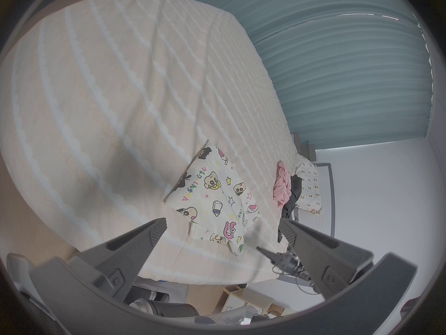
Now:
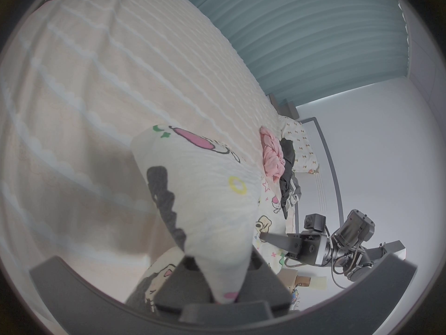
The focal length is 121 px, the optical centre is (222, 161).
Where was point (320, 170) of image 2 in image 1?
[321, 212]
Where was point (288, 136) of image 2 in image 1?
[300, 174]
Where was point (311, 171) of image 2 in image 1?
[313, 211]
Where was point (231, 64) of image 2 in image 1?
[269, 105]
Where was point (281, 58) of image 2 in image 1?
[312, 104]
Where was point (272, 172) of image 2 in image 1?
[278, 198]
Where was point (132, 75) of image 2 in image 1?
[217, 110]
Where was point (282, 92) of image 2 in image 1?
[306, 134]
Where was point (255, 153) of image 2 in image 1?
[270, 180]
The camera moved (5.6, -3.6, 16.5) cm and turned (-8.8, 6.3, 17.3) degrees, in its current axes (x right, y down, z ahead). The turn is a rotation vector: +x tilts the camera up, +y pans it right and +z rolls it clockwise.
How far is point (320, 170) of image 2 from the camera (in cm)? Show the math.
Match in image 1: (321, 212)
Lens distortion: too large to triangulate
Depth by eye ≈ 102.6 cm
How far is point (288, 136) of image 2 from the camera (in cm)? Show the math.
Match in image 1: (300, 174)
Lens distortion: too large to triangulate
Depth by eye ≈ 110.9 cm
